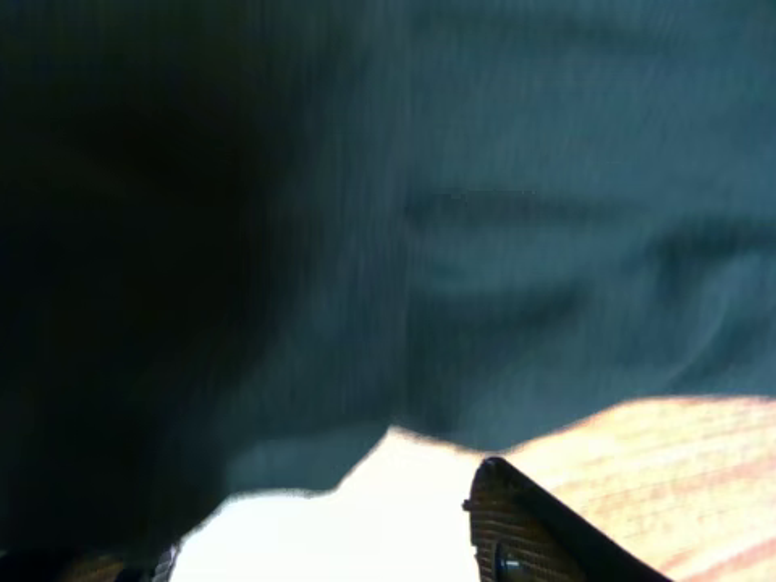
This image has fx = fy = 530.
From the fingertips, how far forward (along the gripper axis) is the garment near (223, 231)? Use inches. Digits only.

1.4

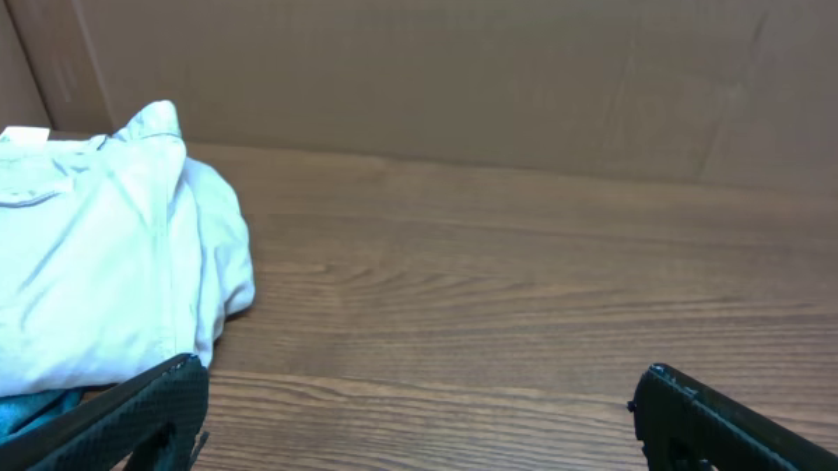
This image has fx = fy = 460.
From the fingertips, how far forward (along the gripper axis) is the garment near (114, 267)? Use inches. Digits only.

6.4

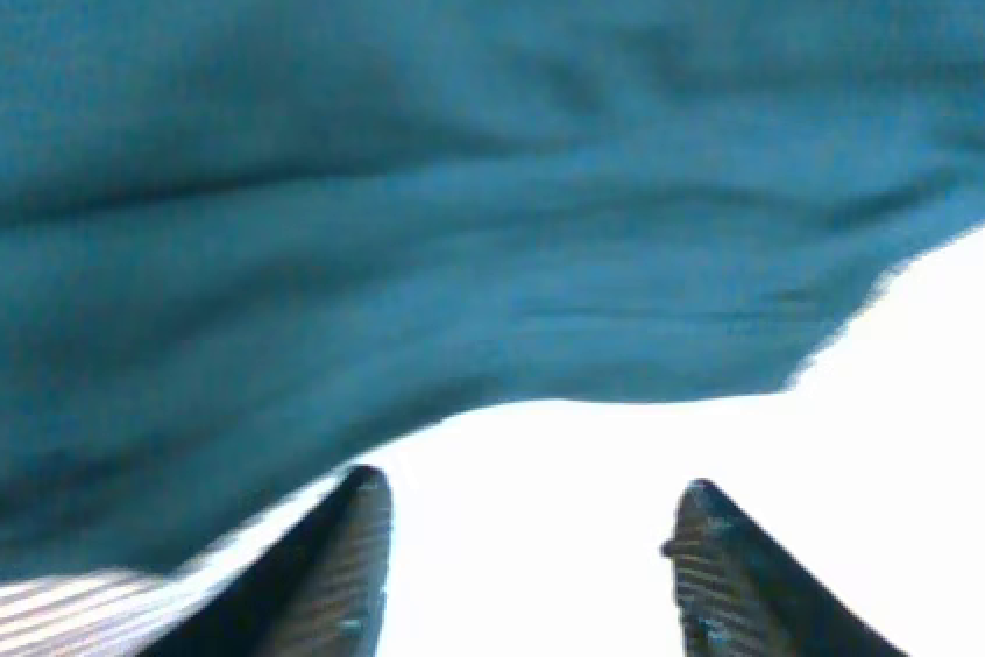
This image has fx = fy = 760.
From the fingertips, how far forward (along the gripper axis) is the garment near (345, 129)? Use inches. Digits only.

4.4

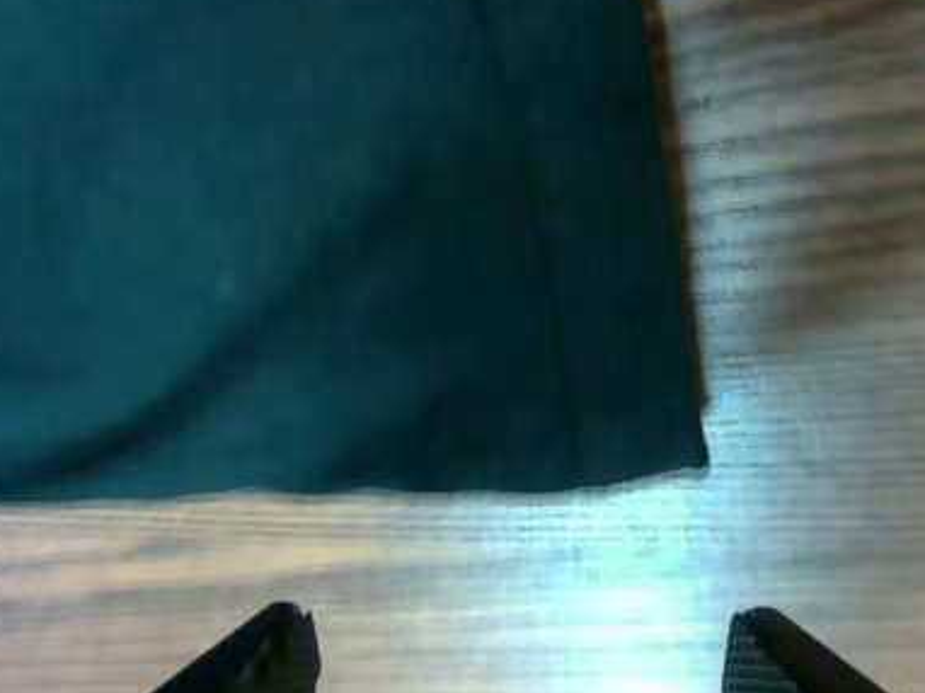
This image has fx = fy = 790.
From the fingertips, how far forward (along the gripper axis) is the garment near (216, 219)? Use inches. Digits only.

1.5

